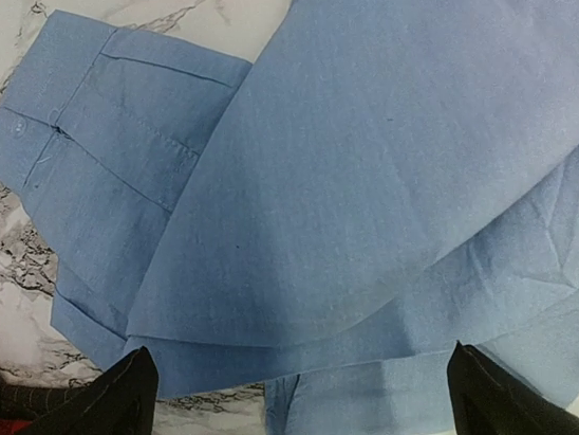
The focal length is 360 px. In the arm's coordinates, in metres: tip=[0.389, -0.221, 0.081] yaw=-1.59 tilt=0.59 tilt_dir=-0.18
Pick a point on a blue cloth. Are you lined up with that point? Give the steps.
Blue cloth: at (396, 188)
Going straight down, the gripper lands at: (296, 350)
Error right in the image ≈ 0.032 m
Error up in the image ≈ 0.055 m
Image right, in the arm's axes = (cos(yaw), sin(yaw)) = (cos(-1.59), sin(-1.59)) = (-0.019, -1.000)
Image up, in the arm's axes = (-sin(yaw), cos(yaw)) = (1.000, -0.019)
Move = error right * image right + error up * image up = 0.032 * (-0.019, -1.000) + 0.055 * (1.000, -0.019) = (0.054, -0.033) m
New position = tip + move = (0.389, -0.221) + (0.054, -0.033) = (0.443, -0.254) m
Distance to move = sqrt(0.054^2 + (-0.033)^2) = 0.063 m
Lined up (within 0.02 m)? 0.063 >= 0.02, so no
